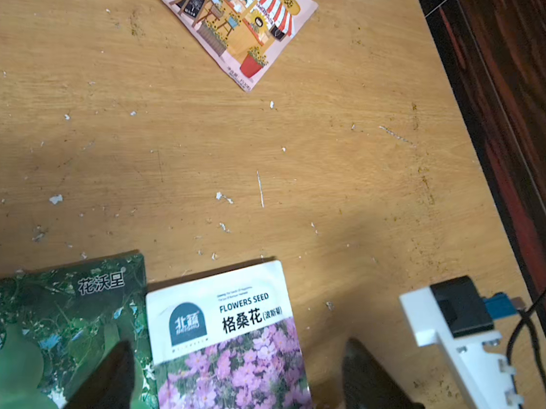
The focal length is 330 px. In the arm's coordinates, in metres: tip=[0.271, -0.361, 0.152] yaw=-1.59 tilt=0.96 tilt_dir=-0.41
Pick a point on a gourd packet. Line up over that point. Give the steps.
Gourd packet: at (25, 328)
Where the gripper would land: (126, 332)
Error right in the image ≈ -0.057 m
Error up in the image ≈ 0.003 m
Image right, in the arm's axes = (cos(yaw), sin(yaw)) = (cos(-1.59), sin(-1.59)) = (-0.019, -1.000)
Image up, in the arm's axes = (-sin(yaw), cos(yaw)) = (1.000, -0.019)
Move = error right * image right + error up * image up = -0.057 * (-0.019, -1.000) + 0.003 * (1.000, -0.019) = (0.004, 0.057) m
Target = tip + move = (0.271, -0.361) + (0.004, 0.057) = (0.275, -0.304) m
Length of the move = sqrt(0.004^2 + 0.057^2) = 0.057 m
Lined up before the move (within 0.02 m)? 0.057 >= 0.02, so no
